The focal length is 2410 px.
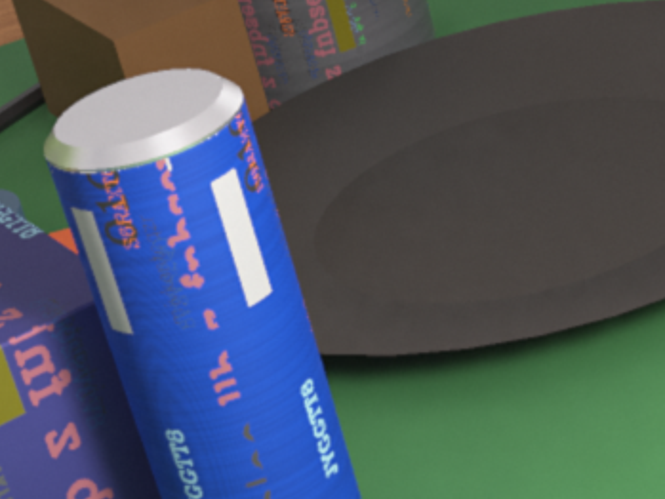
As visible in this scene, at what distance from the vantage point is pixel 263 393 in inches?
24.82

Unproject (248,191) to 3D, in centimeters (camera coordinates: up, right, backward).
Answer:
(1.5, -2.1, -61.6)

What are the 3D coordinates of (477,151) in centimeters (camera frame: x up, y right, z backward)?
(3.5, 5.2, -86.6)

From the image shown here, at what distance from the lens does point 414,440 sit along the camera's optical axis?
70.4 cm

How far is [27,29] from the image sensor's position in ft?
3.274

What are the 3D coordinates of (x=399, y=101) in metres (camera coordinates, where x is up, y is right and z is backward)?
(0.055, 0.025, -0.907)

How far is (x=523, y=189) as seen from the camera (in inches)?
32.60

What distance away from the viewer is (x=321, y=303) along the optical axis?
2.550 ft

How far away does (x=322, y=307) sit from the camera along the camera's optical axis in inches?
30.43

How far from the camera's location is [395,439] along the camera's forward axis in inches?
27.86

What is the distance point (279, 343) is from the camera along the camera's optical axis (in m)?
0.630

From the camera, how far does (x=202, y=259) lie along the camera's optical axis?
611 mm
